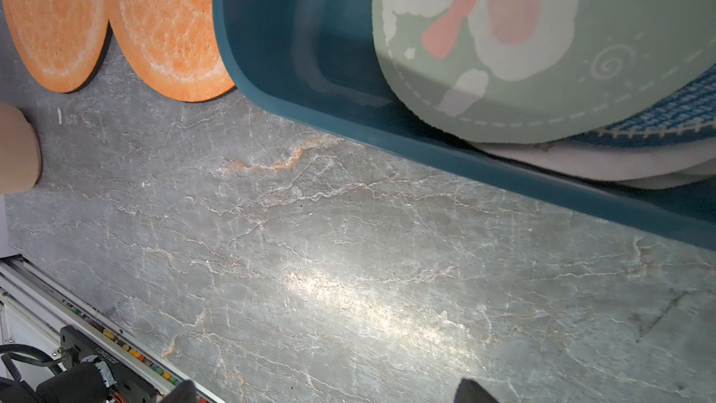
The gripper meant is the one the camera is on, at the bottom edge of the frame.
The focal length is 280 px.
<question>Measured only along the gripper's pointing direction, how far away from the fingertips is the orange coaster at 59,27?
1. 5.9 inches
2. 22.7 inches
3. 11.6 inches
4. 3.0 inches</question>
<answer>3</answer>
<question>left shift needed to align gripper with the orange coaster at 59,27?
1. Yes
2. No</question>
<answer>1</answer>
